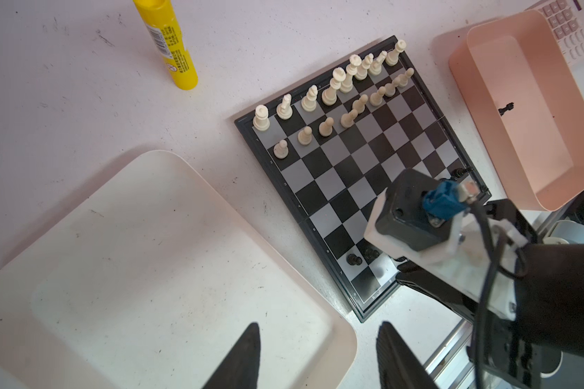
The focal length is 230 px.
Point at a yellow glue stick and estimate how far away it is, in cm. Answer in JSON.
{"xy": [172, 35], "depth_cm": 19.8}
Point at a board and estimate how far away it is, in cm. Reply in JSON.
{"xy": [330, 179], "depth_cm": 27.0}
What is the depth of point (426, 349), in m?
0.296
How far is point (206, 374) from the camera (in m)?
0.231
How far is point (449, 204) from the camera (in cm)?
10.6
